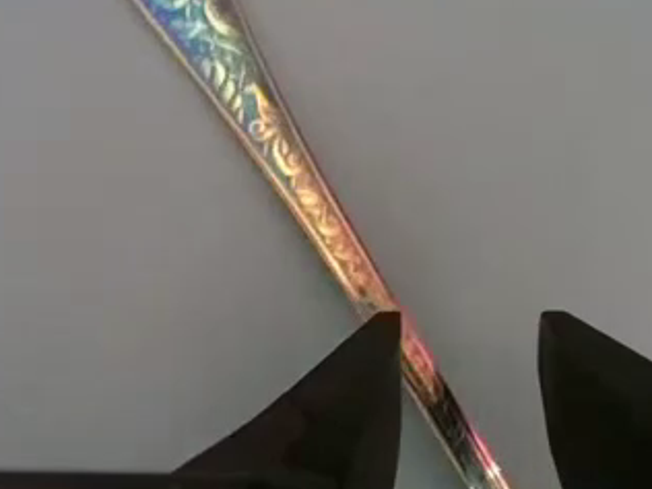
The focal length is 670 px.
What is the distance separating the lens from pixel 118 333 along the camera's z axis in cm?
11.2

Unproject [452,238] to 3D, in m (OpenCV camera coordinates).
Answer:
(0.023, -0.001, 0.120)

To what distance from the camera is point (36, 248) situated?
11.3 centimetres

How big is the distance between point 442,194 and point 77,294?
0.06m

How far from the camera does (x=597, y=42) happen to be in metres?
0.13

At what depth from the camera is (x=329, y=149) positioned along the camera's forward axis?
12.0 cm

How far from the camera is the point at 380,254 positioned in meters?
0.12

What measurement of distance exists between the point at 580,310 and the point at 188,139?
0.08 meters

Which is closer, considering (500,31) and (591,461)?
(591,461)

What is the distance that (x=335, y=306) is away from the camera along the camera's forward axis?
0.12 metres

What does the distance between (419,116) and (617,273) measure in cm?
4.8

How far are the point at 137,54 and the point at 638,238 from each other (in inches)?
3.89

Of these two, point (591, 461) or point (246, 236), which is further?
point (246, 236)

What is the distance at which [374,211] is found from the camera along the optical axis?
0.12 meters

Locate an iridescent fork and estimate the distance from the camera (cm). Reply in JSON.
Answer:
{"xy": [281, 172], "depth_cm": 11.8}

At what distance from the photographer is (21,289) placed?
0.11m

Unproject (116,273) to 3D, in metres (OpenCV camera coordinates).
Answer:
(-0.034, 0.005, 0.114)
